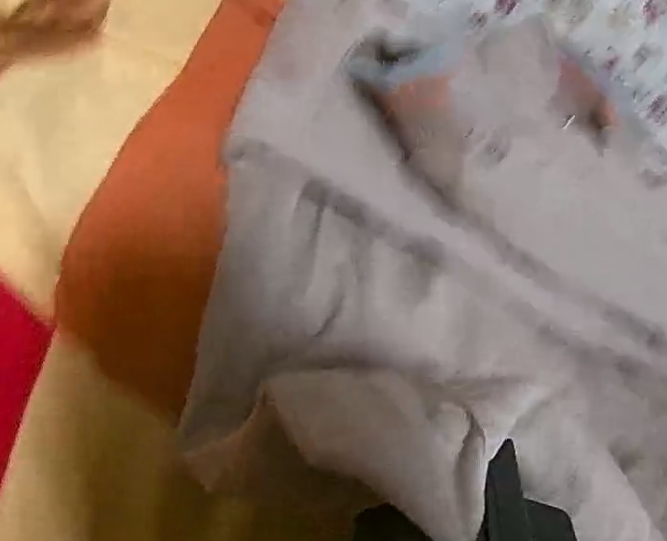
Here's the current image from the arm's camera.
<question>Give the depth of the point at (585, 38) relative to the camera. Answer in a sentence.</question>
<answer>Seen from the camera, the point at (585, 38) lies at a depth of 46.4 centimetres.</answer>
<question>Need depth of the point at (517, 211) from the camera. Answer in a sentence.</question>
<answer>In camera coordinates, the point at (517, 211) has a depth of 30.2 centimetres.</answer>
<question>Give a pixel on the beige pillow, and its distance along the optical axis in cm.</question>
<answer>I don't see the beige pillow anywhere in the frame.</answer>
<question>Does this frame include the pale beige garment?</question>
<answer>yep</answer>
